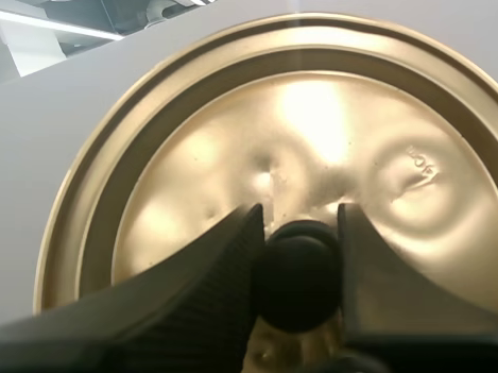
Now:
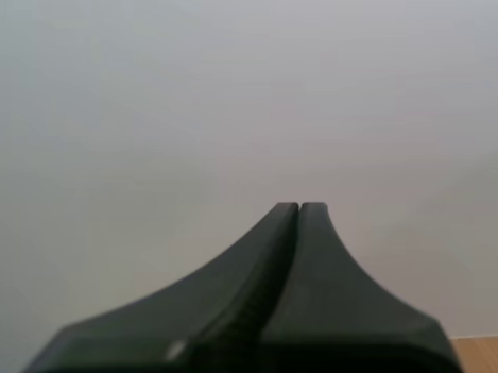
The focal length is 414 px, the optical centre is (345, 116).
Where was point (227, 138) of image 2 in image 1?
out of view
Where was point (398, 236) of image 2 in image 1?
out of view
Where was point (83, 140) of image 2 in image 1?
out of view
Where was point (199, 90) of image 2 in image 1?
out of view
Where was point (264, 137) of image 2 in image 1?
out of view
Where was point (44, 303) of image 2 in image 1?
out of view
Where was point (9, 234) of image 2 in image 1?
out of view
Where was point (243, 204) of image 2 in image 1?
out of view
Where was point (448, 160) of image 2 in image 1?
out of view
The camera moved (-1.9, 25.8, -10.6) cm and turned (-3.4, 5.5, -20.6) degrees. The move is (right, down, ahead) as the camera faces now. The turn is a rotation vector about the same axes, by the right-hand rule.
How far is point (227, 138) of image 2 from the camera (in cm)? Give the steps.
Same point in image 1: out of view, so can't triangulate
Estimated depth ~ 47.3 cm
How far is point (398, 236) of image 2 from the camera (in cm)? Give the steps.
Same point in image 1: out of view, so can't triangulate
Estimated depth ~ 52.6 cm
